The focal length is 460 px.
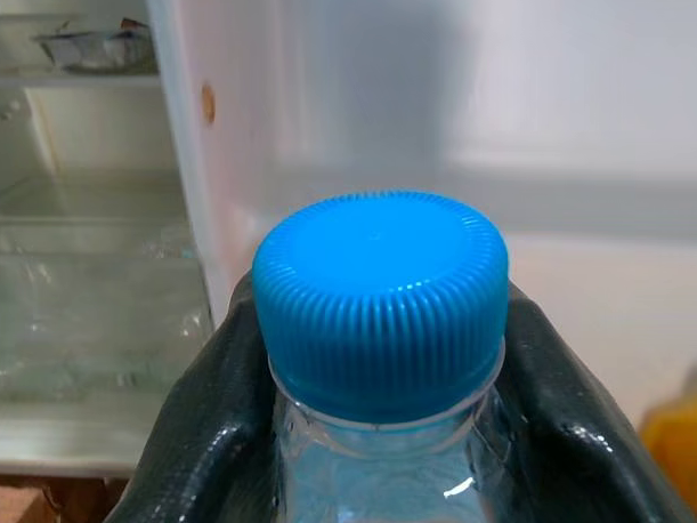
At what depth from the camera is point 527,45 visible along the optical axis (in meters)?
0.198

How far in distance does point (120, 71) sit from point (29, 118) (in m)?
0.401

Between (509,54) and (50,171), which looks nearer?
(509,54)

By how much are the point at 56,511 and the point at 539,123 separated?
0.698 metres

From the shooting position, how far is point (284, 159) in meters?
0.238

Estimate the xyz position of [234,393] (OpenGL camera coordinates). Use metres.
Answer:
(-0.015, -0.018, -0.062)

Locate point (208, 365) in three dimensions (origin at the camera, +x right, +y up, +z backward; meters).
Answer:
(-0.020, -0.015, -0.067)

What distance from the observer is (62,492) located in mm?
589

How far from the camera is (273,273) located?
0.200 ft

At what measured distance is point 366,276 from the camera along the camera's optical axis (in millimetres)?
58

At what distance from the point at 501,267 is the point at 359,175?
182 millimetres

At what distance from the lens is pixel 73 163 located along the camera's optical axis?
72.5 cm

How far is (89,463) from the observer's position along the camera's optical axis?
537 millimetres

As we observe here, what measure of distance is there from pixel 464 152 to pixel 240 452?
19.8 centimetres

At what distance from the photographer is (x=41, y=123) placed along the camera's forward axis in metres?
0.685

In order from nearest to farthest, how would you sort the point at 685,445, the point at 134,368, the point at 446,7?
1. the point at 446,7
2. the point at 685,445
3. the point at 134,368

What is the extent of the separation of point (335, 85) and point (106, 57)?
0.254m

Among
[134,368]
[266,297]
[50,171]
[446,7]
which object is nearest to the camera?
[266,297]

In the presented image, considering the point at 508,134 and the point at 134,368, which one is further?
the point at 134,368

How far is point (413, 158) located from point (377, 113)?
0.029 m

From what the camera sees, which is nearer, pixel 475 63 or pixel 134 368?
pixel 475 63

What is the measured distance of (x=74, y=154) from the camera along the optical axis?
0.716 m

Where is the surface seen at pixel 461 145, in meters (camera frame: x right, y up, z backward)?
(0.055, 0.057, -0.224)
